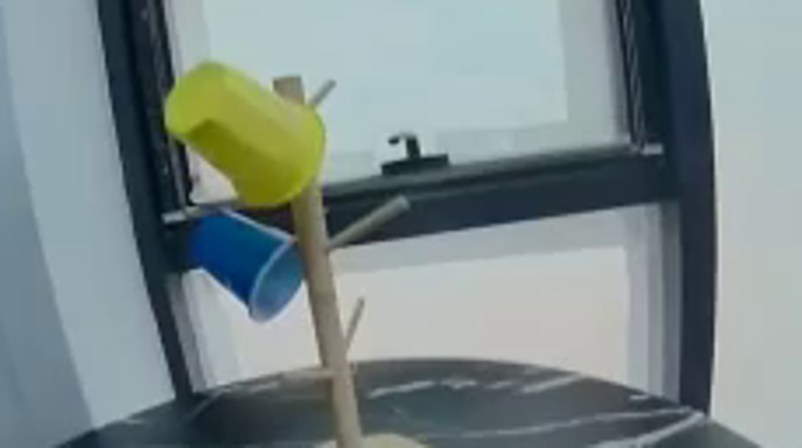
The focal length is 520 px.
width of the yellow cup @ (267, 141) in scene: 5.3 centimetres
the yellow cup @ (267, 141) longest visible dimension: 9.2 centimetres
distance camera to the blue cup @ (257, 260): 36.7 centimetres
